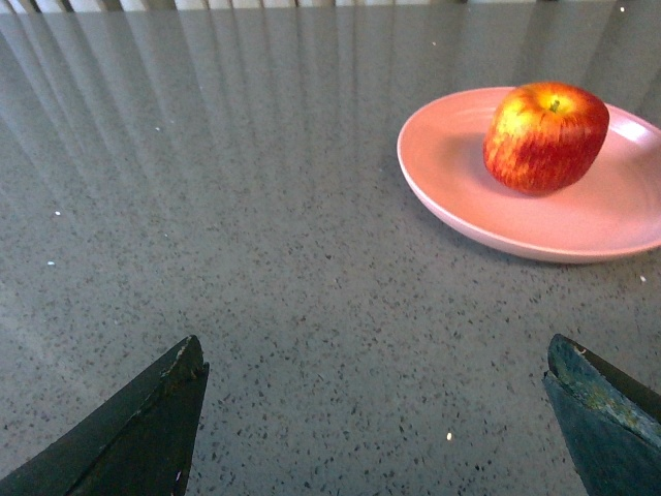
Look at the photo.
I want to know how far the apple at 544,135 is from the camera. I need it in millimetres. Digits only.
245
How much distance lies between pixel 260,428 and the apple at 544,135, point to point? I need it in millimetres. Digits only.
227
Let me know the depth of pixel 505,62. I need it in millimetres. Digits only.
461
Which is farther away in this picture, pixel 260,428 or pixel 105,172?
pixel 105,172
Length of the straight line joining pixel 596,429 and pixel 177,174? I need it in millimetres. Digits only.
332
